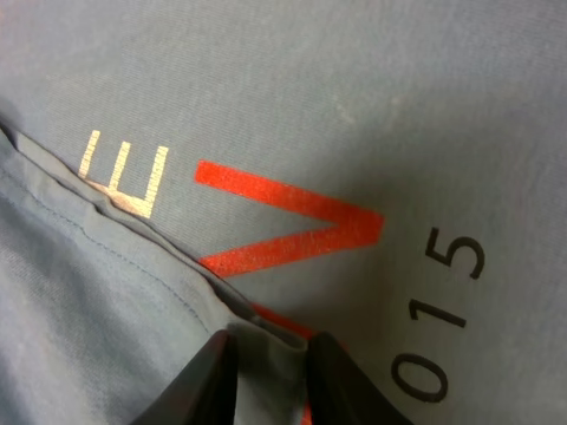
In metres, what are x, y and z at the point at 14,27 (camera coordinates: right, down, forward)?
(-0.103, -0.071, 0.141)

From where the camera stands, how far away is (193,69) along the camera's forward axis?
120mm

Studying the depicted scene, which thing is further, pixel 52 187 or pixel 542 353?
pixel 52 187

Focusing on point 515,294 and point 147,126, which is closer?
point 515,294

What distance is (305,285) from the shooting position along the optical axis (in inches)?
4.19

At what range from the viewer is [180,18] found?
12.2cm

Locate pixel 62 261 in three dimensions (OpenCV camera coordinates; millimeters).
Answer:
(-74, 16, 125)

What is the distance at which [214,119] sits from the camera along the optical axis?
4.59 inches

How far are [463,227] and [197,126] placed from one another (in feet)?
0.264

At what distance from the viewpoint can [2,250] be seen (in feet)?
0.417

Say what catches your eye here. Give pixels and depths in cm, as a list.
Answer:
- orange letter (304, 246): 10.7 cm

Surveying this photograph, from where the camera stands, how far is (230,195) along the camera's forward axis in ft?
0.374

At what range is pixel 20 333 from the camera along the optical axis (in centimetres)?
12.9

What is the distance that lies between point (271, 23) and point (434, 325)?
0.096 meters

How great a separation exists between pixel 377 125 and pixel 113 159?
0.085 meters

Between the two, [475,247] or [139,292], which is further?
[139,292]

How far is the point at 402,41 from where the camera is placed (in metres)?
0.103

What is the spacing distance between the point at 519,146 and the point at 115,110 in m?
0.120
